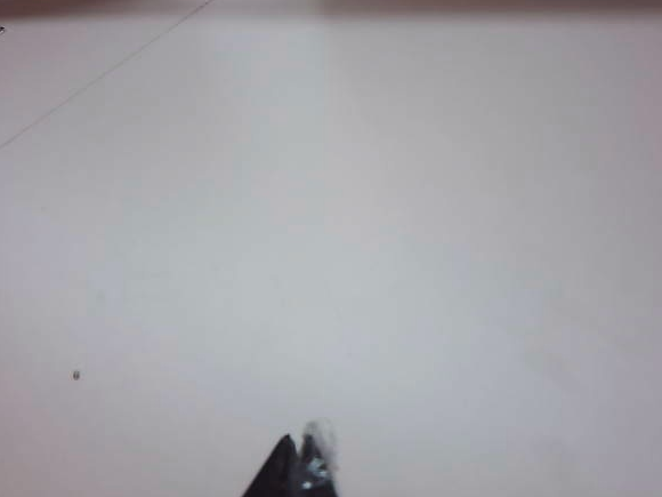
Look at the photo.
[request] distance camera the surface at [598, 385]
Give it in centimeters. Number only.
[reply] 19.1
[request] Estimate depth: the surface at [313, 435]. Give it in centimeters. Number only.
[reply] 20.1
[request] What's the z-distance of the surface at [370, 19] from the camera in centimeters? Number only.
[reply] 48.5
[request] How much depth separates the surface at [316, 446] from the surface at [327, 311] in centimeters? Number only.
[reply] 4.6
[request] What's the z-distance of the surface at [409, 248] from the camera in centimeters? Number only.
[reply] 26.1
[request] what depth is the surface at [111, 305] at
Give it in centimeters. Number only.
[reply] 27.7
[request] dist the surface at [598, 385] to the surface at [313, 435] in centimeters? Number only.
[reply] 10.8
[request] I need the actual distance from the surface at [316, 446] to the surface at [111, 305], not the on-screen one. Give it in centimeters. Number only.
[reply] 14.3
